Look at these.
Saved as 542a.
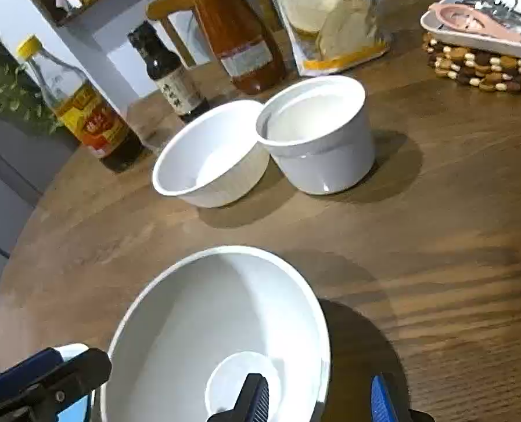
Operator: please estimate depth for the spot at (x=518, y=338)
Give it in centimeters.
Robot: Measured from the camera, the spot at (x=518, y=338) is 14.3 cm away.
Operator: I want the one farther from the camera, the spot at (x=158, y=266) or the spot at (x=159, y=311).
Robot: Between the spot at (x=158, y=266) and the spot at (x=159, y=311), the one lying at greater depth is the spot at (x=158, y=266).
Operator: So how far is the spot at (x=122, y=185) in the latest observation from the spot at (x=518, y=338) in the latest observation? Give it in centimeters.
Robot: The spot at (x=518, y=338) in the latest observation lies at a distance from the spot at (x=122, y=185) in the latest observation of about 46.3 cm.
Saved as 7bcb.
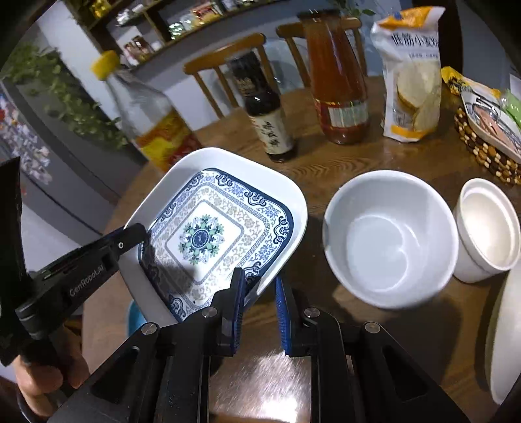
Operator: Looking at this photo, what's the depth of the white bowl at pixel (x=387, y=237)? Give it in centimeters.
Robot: The photo places the white bowl at pixel (x=387, y=237) at a depth of 16.1 cm.
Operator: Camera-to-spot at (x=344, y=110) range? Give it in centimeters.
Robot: The spot at (x=344, y=110) sits 19.3 cm from the camera.
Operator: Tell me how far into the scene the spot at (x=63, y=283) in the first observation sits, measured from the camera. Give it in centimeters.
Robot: The camera depth at the spot at (x=63, y=283) in the first observation is 39.3 cm.
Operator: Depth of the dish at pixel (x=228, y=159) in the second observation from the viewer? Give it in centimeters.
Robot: The camera sees the dish at pixel (x=228, y=159) in the second observation at a depth of 17.4 cm.
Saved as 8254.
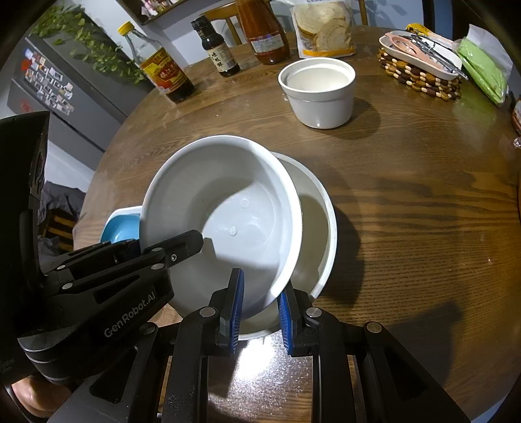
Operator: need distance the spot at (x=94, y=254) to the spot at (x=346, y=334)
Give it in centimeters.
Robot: The Euclidean distance from the spot at (x=94, y=254) to the spot at (x=346, y=334) measures 15.9 cm.
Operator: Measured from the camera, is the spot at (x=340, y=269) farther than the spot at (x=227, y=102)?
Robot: No.
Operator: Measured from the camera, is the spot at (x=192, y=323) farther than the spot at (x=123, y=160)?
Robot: No.
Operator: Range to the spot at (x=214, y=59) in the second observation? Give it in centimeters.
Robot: The distance from the camera to the spot at (x=214, y=59) in the second observation is 72.4 cm.
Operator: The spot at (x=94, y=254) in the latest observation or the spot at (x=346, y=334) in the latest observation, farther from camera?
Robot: Between the spot at (x=94, y=254) in the latest observation and the spot at (x=346, y=334) in the latest observation, the object deeper in the scene is the spot at (x=94, y=254) in the latest observation.
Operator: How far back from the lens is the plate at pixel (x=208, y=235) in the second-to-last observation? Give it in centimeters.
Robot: Along the camera's viewing axis, the plate at pixel (x=208, y=235) in the second-to-last observation is 15.5 cm out.
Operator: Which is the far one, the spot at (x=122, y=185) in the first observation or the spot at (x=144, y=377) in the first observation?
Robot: Looking at the spot at (x=122, y=185) in the first observation and the spot at (x=144, y=377) in the first observation, the one further back is the spot at (x=122, y=185) in the first observation.
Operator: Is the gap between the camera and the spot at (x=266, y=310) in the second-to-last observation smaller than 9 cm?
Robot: No.
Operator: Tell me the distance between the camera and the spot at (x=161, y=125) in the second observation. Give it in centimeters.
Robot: The distance from the camera to the spot at (x=161, y=125) in the second observation is 17.5 cm.
